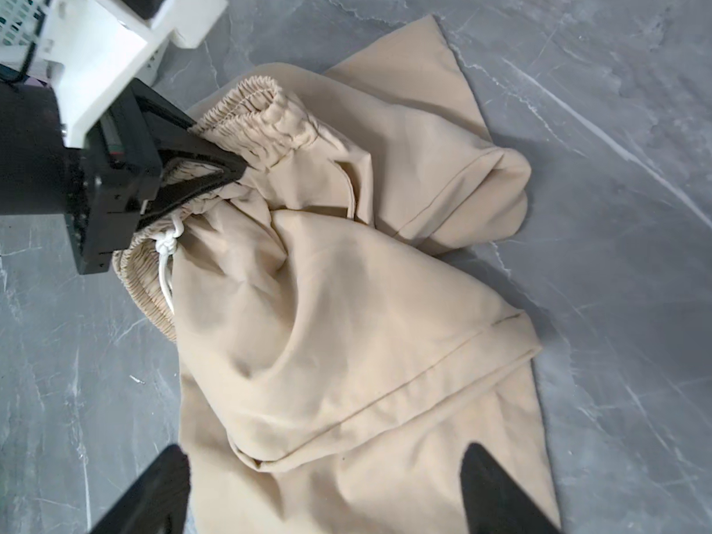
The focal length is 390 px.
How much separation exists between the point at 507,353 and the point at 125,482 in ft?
1.031

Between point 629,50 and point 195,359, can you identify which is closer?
point 195,359

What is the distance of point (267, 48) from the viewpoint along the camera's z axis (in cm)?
40.1

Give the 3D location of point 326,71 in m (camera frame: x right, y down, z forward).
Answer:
(-0.029, -0.178, 0.366)

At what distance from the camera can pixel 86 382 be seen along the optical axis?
0.354 m

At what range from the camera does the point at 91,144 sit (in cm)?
15.3

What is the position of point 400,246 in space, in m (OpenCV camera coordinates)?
(0.028, -0.014, 0.263)

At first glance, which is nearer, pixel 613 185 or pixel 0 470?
pixel 613 185

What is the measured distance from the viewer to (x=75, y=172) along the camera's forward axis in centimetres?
16.2

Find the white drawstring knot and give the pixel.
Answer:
(167, 245)

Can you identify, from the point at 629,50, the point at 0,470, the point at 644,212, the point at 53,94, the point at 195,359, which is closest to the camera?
the point at 53,94

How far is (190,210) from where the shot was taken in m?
0.249

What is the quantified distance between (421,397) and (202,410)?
0.177 meters

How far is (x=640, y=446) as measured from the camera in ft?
0.799

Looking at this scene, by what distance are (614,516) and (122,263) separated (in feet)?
1.077

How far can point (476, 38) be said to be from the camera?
337mm

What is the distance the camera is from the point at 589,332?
263mm

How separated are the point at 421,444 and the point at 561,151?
0.712 feet
